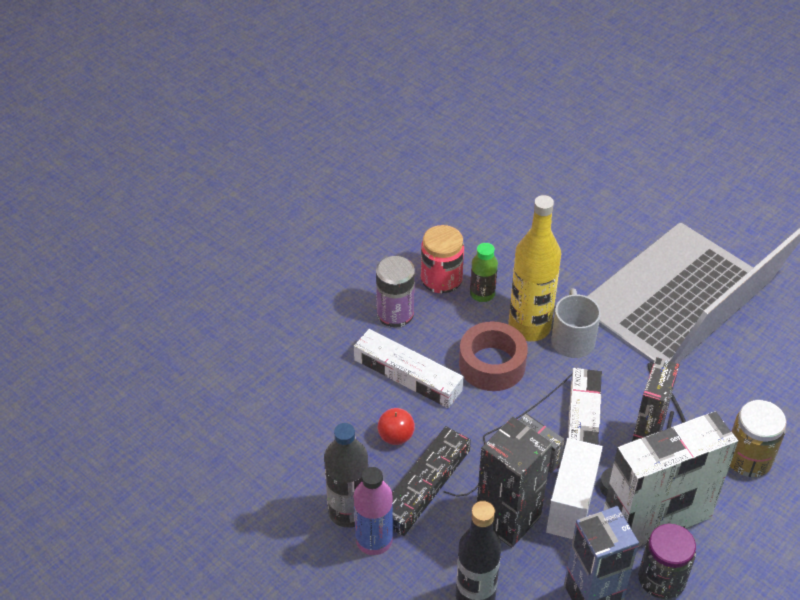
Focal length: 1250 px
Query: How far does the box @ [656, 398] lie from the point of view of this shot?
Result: 6.2 ft
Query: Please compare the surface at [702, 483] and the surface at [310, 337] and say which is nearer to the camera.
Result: The surface at [702, 483]
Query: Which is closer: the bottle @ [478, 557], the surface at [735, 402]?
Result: The bottle @ [478, 557]
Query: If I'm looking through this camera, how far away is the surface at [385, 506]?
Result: 6.0 ft
